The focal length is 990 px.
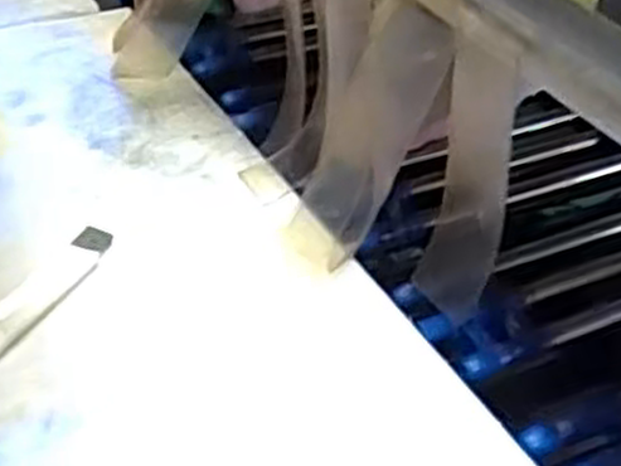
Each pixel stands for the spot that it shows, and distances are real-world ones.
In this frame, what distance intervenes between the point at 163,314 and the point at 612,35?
0.30 m

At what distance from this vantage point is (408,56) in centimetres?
58.5

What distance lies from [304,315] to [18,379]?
181 mm

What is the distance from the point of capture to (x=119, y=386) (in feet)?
1.83

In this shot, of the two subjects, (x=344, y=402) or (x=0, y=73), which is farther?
(x=0, y=73)

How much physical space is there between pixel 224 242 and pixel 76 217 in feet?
0.34

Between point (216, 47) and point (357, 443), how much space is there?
0.54 metres

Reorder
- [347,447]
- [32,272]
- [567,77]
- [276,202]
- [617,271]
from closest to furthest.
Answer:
[567,77] < [347,447] < [32,272] < [276,202] < [617,271]

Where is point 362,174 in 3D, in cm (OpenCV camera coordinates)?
(3.3, -3.8, 65.3)

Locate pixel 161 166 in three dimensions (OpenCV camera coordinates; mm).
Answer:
(-113, -50, 741)

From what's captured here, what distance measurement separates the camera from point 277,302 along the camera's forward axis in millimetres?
633

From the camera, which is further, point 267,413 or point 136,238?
point 136,238

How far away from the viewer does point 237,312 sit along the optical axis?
0.62 metres

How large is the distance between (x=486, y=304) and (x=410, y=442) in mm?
181

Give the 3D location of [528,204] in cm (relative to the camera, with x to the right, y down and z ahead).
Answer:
(17.4, -2.3, 83.3)

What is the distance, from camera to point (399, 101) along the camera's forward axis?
1.991 feet

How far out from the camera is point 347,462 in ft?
1.77

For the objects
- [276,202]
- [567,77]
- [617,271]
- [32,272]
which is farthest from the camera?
[617,271]

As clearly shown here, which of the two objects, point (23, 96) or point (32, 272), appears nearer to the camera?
point (32, 272)

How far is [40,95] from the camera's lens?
2.653 feet

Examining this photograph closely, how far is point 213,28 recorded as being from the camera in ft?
3.41

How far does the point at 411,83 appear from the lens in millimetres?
591

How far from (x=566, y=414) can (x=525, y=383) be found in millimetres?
31
